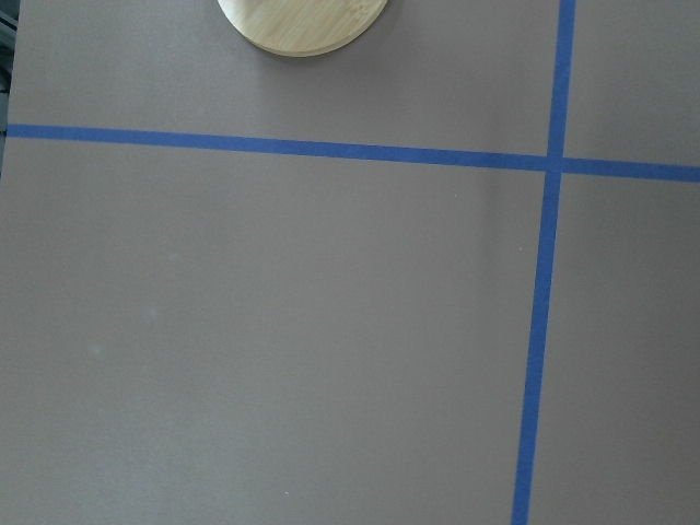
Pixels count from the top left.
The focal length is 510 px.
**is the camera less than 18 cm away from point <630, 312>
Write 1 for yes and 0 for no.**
0

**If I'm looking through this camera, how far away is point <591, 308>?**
The camera is 32 cm from point <591, 308>.

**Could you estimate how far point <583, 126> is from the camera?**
It's roughly 32 cm from the lens.

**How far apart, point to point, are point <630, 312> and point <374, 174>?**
They're about 18 cm apart.

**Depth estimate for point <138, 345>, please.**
About 36 cm.

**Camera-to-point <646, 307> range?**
31 cm or so.

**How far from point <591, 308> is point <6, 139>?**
I'd say 43 cm.

